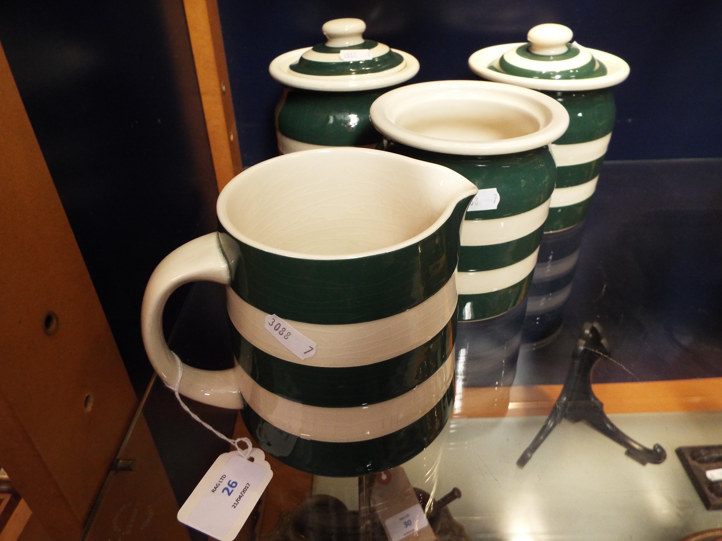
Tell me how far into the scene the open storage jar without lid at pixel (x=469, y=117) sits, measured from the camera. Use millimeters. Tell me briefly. About 534 mm from the camera.
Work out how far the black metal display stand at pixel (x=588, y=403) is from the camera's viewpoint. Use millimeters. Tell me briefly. Close to 479 mm.
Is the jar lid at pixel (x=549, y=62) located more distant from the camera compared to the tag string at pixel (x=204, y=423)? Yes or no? Yes.
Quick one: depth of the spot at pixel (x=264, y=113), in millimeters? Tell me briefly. The camera is 706 mm from the spot at pixel (x=264, y=113).
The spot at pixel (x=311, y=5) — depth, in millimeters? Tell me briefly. 655 mm.
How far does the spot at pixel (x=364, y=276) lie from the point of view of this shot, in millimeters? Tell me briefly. The depth is 345 mm.
